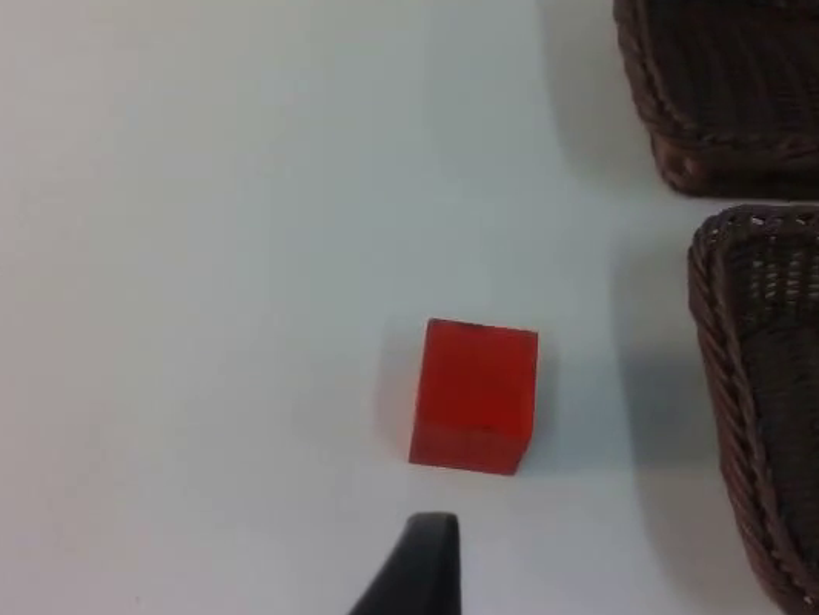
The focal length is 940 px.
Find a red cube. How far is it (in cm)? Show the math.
Position in the image: (475, 397)
Opposite edges: (467, 469), (485, 326)
Size in pixels = √((485 - 467)² + (469 - 326)²) = 144 px
Actual size ≈ 6.5 cm
Depth = focal length · actual size / size in pixels = 940 · 6.5 / 144 = 42.4 cm
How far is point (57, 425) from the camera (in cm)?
40.9
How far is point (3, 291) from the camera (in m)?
0.44
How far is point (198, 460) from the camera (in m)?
0.41
